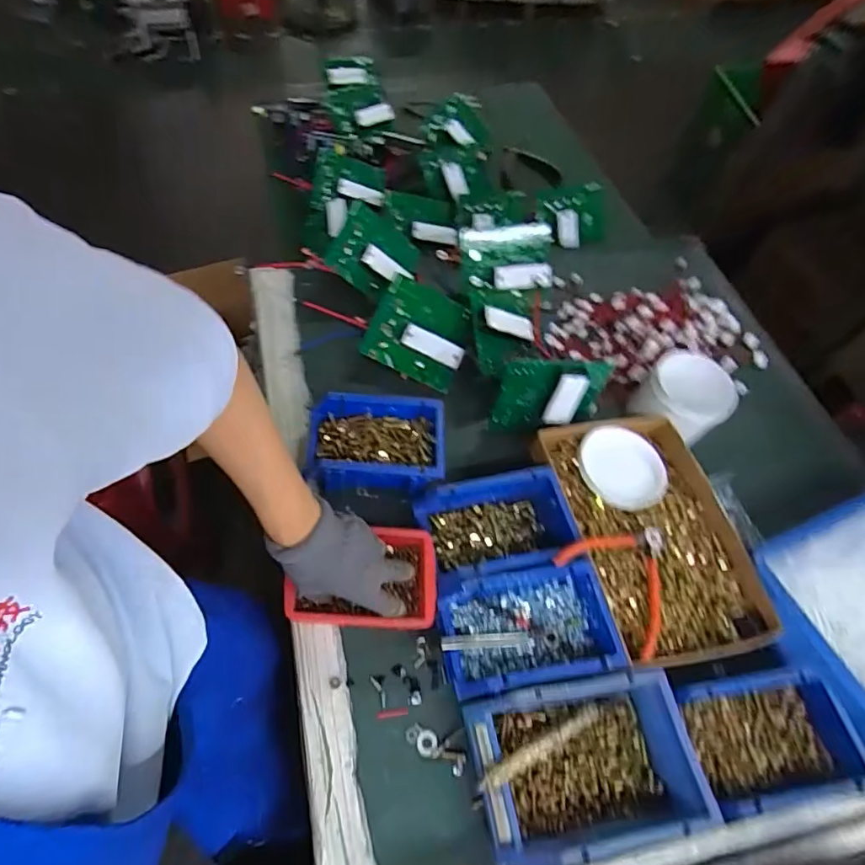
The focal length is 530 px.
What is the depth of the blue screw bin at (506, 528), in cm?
59.1
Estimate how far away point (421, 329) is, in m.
0.705
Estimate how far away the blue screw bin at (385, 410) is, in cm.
63.4
